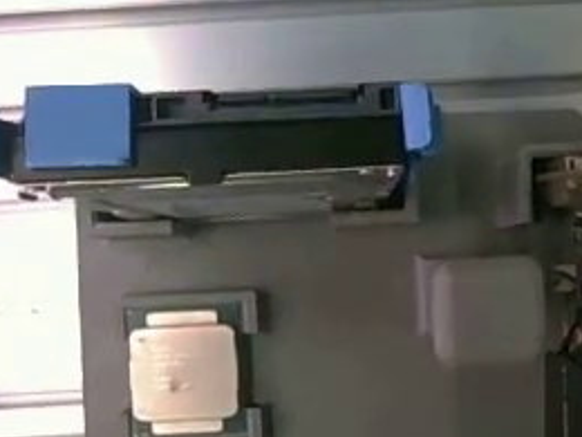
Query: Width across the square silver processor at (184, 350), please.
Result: The true width of the square silver processor at (184, 350) is 43 mm.
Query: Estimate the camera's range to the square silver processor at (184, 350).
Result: From the lens, the square silver processor at (184, 350) is about 352 mm away.
